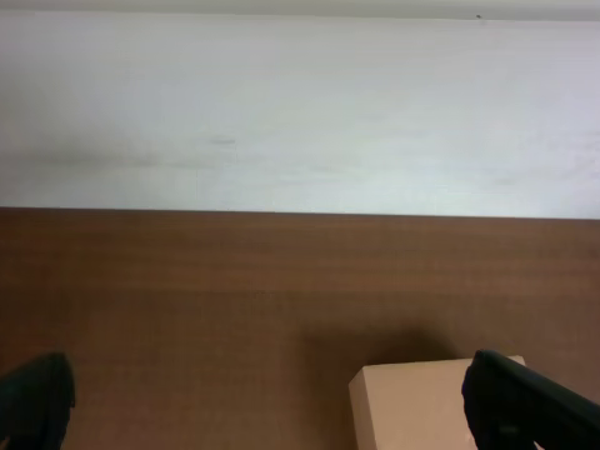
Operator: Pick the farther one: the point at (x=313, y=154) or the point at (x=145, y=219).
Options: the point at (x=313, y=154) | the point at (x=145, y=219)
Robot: the point at (x=145, y=219)
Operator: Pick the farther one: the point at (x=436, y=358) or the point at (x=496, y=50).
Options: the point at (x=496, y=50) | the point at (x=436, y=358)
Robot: the point at (x=436, y=358)
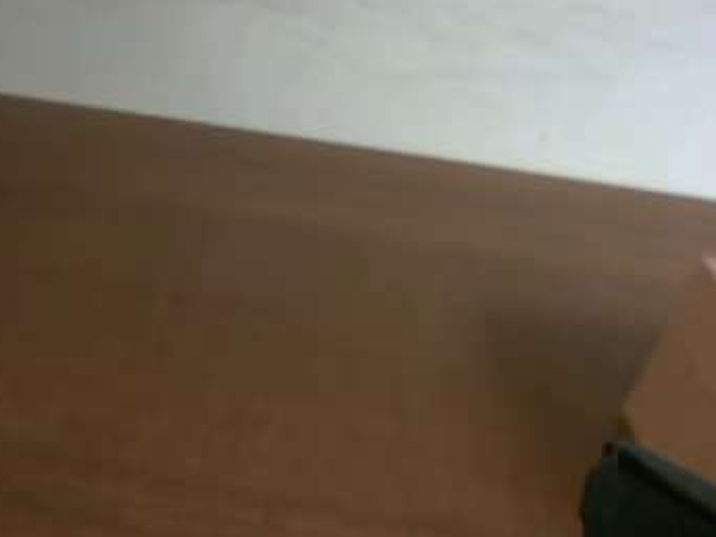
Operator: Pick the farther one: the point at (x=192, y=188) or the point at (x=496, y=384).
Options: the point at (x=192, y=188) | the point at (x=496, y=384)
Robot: the point at (x=192, y=188)
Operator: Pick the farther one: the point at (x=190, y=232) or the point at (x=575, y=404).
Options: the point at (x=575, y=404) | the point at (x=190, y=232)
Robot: the point at (x=190, y=232)
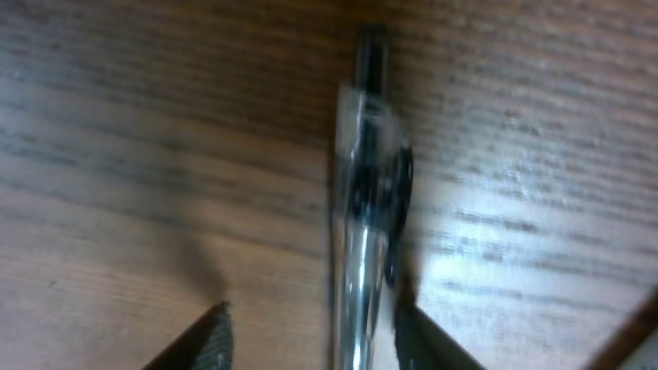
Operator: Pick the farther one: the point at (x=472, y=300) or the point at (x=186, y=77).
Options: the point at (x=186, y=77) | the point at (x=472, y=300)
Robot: the point at (x=472, y=300)
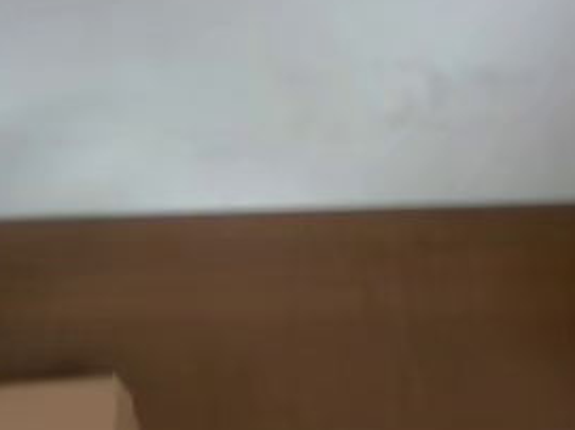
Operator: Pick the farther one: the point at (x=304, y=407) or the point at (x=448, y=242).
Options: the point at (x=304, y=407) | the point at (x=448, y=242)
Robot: the point at (x=448, y=242)
